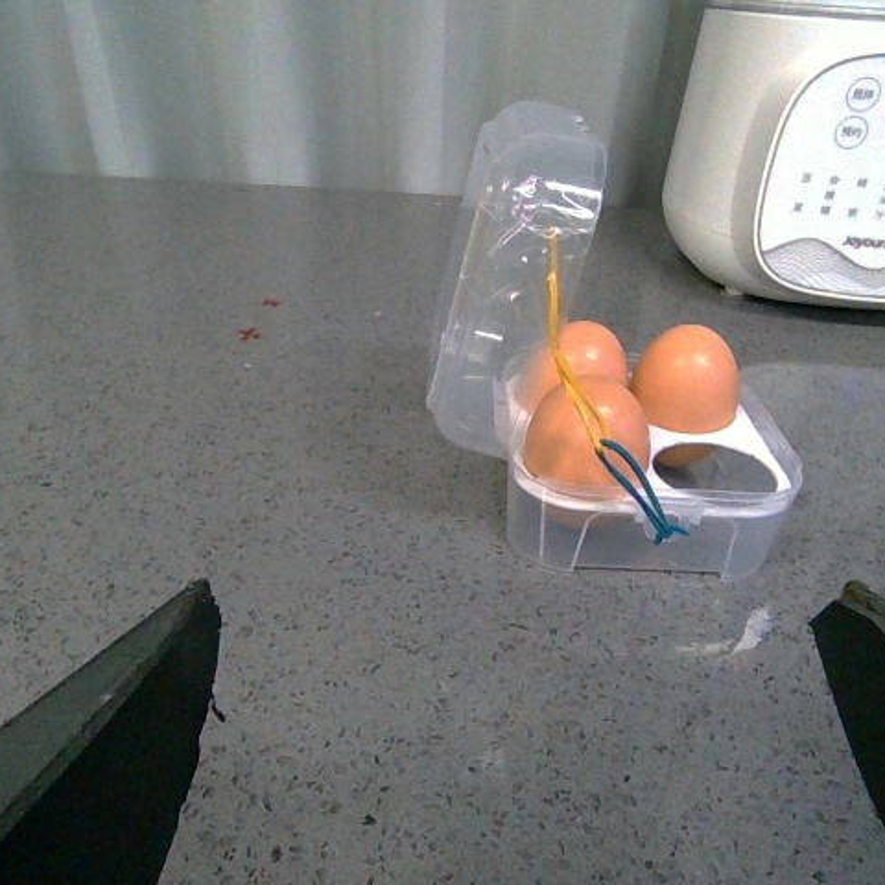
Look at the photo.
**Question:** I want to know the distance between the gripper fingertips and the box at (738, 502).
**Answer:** ~157 mm

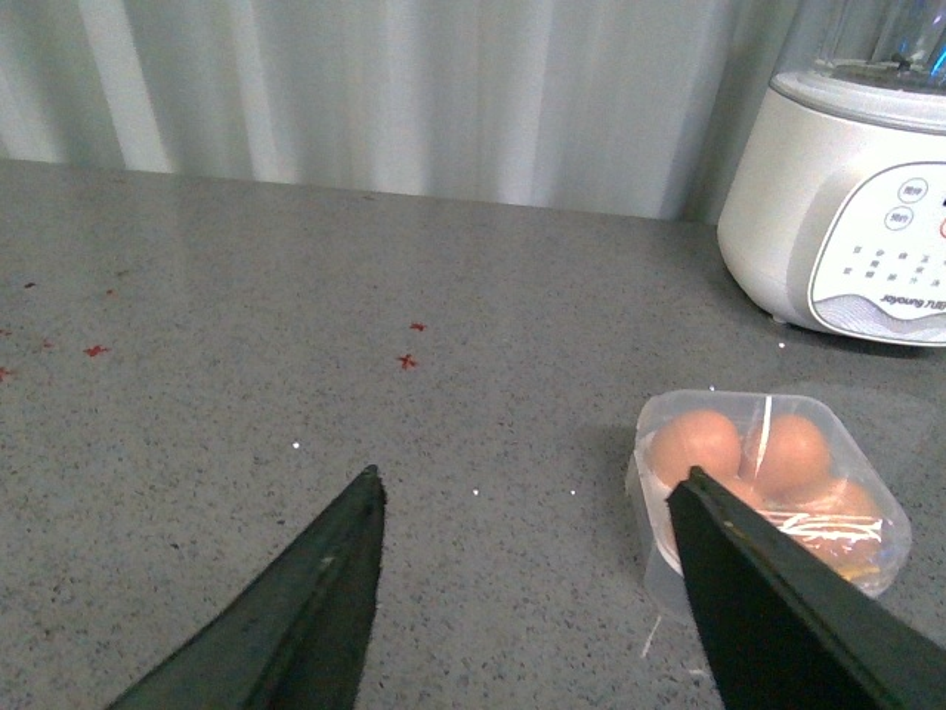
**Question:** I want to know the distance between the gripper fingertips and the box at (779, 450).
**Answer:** ~226 mm

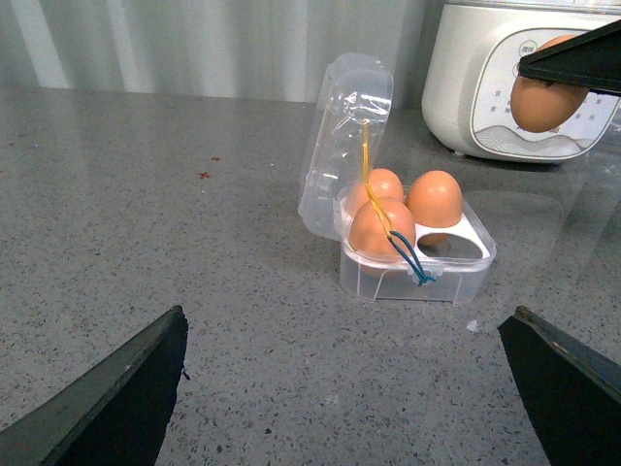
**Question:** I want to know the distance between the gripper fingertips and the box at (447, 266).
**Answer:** ~151 mm

